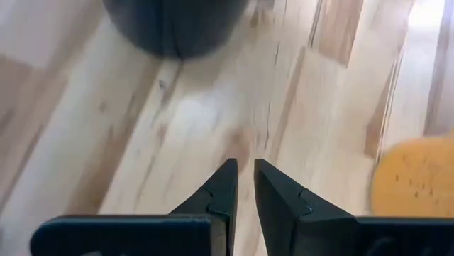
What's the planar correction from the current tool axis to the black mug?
Left by 1.7 inches, up by 2.6 inches
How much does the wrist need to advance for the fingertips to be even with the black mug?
About 2.6 inches
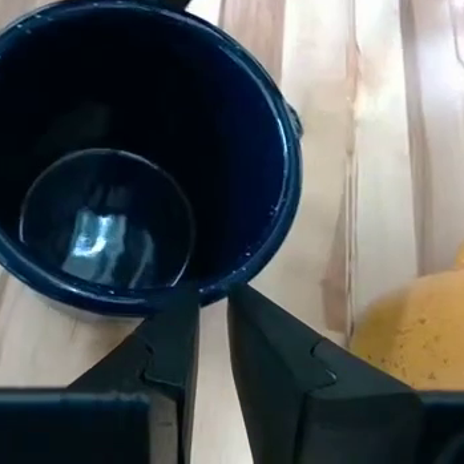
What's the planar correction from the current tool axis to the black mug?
Left by 1.2 inches, up by 1.4 inches
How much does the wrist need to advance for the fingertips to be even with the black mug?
About 2.6 inches
